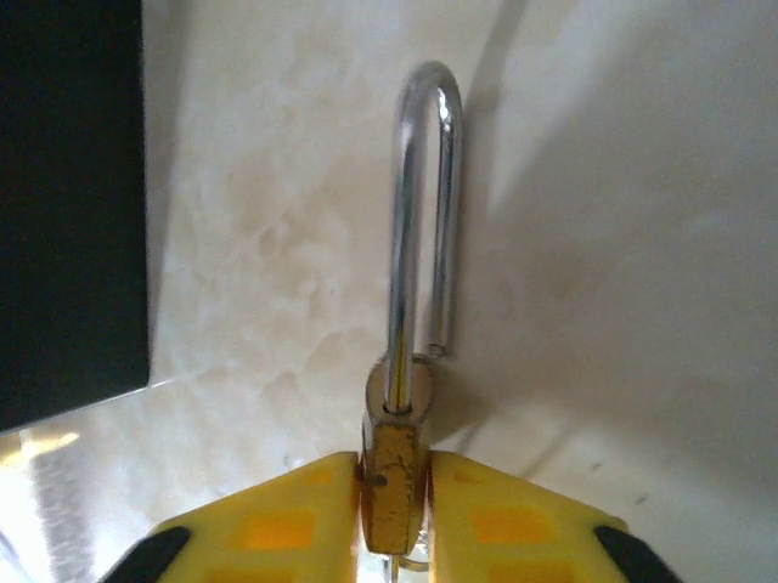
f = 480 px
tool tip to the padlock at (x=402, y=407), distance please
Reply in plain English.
The distance from the fingertips to the padlock at (x=402, y=407) is 2 cm.
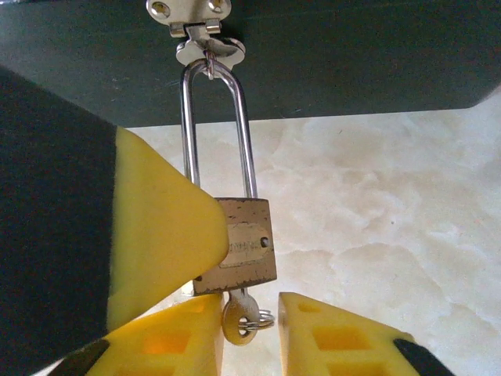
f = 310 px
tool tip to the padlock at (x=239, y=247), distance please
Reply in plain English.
The distance from the fingertips to the padlock at (x=239, y=247) is 2 cm.
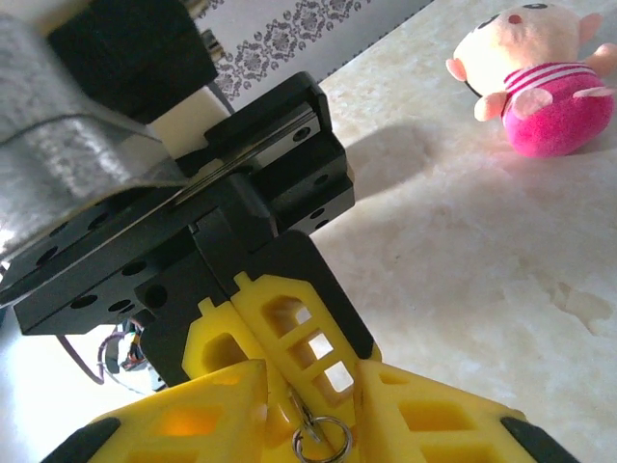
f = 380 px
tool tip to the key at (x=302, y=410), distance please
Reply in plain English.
The distance from the fingertips to the key at (x=302, y=410) is 1 cm.
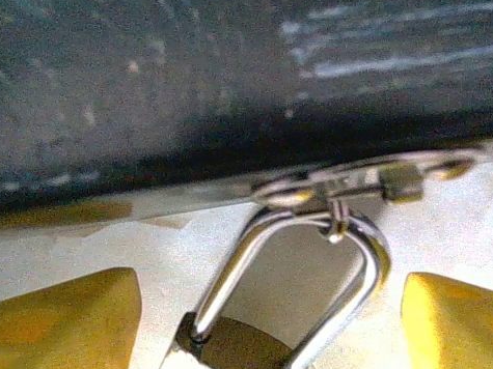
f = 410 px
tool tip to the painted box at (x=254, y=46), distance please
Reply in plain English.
The distance from the fingertips to the painted box at (x=254, y=46) is 7 cm.
